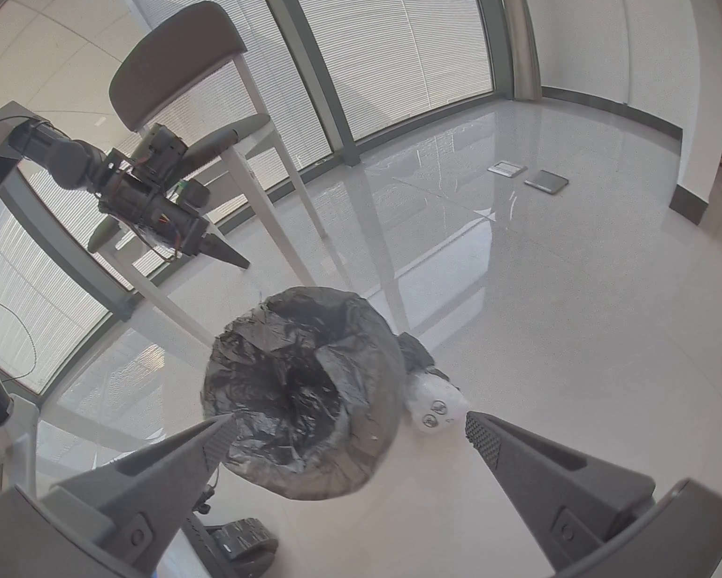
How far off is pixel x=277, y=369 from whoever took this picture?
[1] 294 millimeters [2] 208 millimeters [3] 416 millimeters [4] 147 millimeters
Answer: 1
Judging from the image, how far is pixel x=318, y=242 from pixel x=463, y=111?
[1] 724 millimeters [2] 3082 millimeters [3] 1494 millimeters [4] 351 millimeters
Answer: 3
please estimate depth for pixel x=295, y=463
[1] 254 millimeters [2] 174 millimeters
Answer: 2
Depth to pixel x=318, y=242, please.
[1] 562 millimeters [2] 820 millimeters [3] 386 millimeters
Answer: 2
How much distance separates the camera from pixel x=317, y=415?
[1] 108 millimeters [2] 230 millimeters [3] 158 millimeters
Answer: 2
